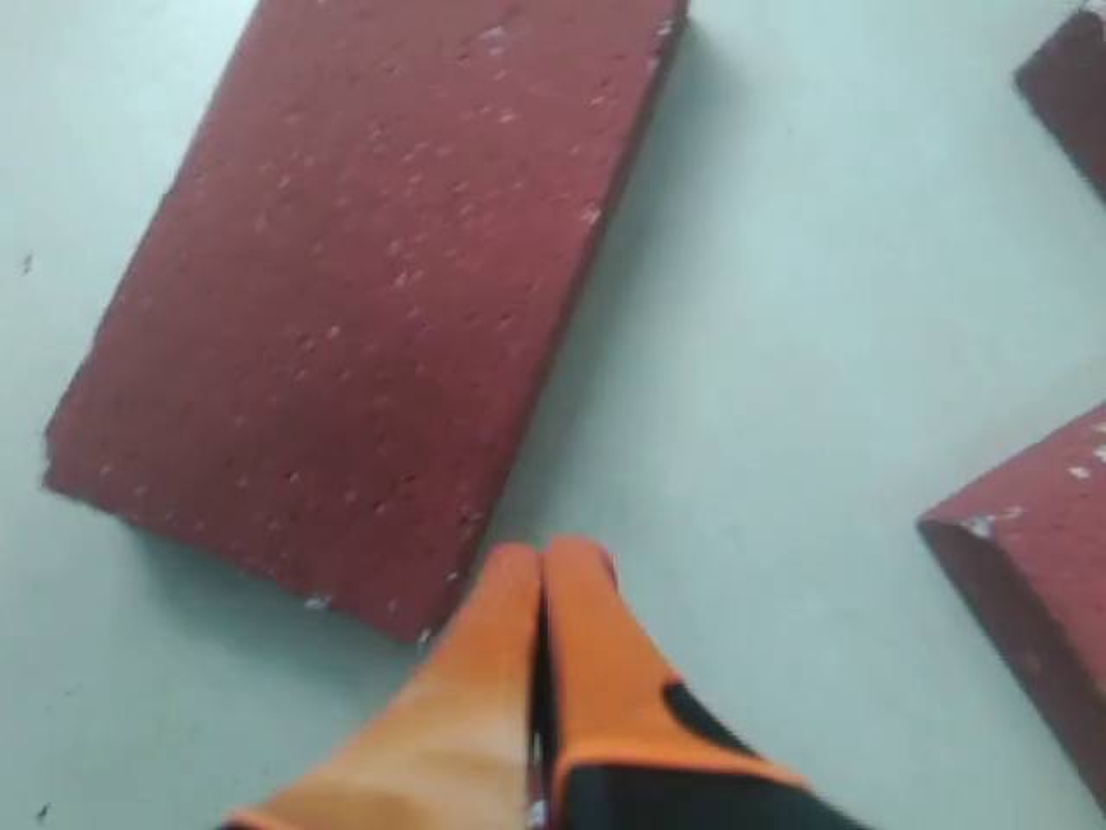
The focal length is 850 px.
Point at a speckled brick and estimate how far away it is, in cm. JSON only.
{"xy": [301, 396], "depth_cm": 23.2}
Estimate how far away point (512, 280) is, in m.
0.24
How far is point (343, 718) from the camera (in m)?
0.27
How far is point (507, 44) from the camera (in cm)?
24.7
